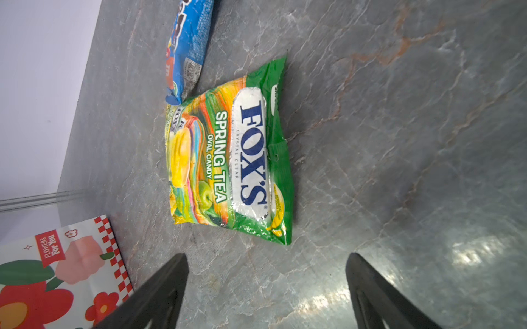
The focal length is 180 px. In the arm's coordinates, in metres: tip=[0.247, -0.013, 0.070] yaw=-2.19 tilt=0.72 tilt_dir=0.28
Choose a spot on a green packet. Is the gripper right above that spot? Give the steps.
Green packet: at (227, 154)
Where the gripper would land: (307, 224)
Error right in the picture ≈ -0.055 m
Error up in the picture ≈ 0.050 m
Picture right, in the arm's axes = (cos(yaw), sin(yaw)) = (cos(-2.19), sin(-2.19)) = (-0.580, -0.814)
Picture up, in the arm's axes = (-sin(yaw), cos(yaw)) = (0.814, -0.580)
Move = error right · picture right + error up · picture up = -0.055 · (-0.580, -0.814) + 0.050 · (0.814, -0.580) = (0.073, 0.016) m
Target = tip + move = (0.247, -0.013) + (0.073, 0.016) = (0.320, 0.003) m
Distance to move = √(0.073² + 0.016²) = 0.075 m
Lined up (within 0.02 m)? 0.075 ≥ 0.02, so no
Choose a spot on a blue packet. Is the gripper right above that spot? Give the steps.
Blue packet: at (189, 38)
Where the gripper would land: (307, 224)
Error right in the picture ≈ -0.104 m
Error up in the picture ≈ 0.151 m
Picture right, in the arm's axes = (cos(yaw), sin(yaw)) = (cos(-2.19), sin(-2.19)) = (-0.580, -0.814)
Picture up, in the arm's axes = (-sin(yaw), cos(yaw)) = (0.814, -0.580)
Move = error right · picture right + error up · picture up = -0.104 · (-0.580, -0.814) + 0.151 · (0.814, -0.580) = (0.183, -0.003) m
Target = tip + move = (0.247, -0.013) + (0.183, -0.003) = (0.430, -0.016) m
Distance to move = √(0.183² + (-0.003)²) = 0.183 m
Lined up (within 0.02 m)? 0.183 ≥ 0.02, so no
